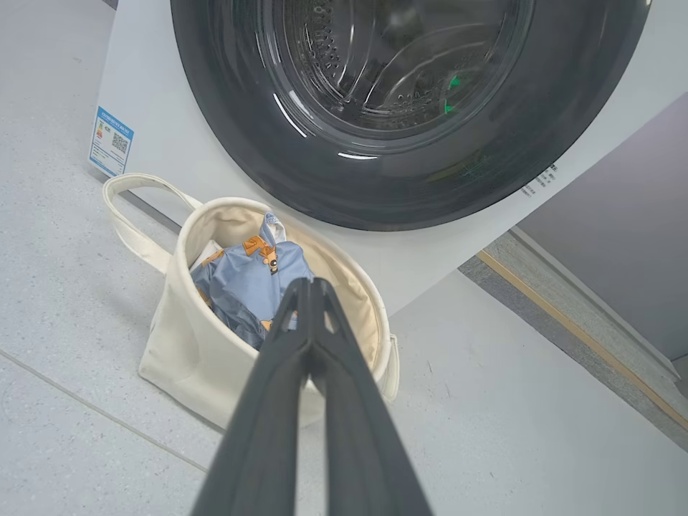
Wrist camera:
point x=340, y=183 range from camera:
49.0 cm.
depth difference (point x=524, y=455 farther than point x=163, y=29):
45.1 cm.
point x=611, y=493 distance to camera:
101.0 cm.
